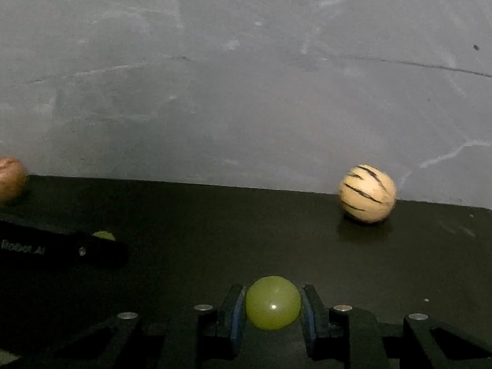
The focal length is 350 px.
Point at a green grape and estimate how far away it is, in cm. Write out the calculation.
Location: (272, 298)
Opposite edges: (273, 276), (273, 329)
Size in the image = 329 - 276 = 53 px
Real size ≈ 2.4 cm
Distance from the camera = focal length * real size / size in the image = 350 * 2.4 / 53 = 15.8 cm
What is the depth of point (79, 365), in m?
0.061
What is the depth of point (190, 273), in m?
0.286
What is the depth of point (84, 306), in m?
0.259
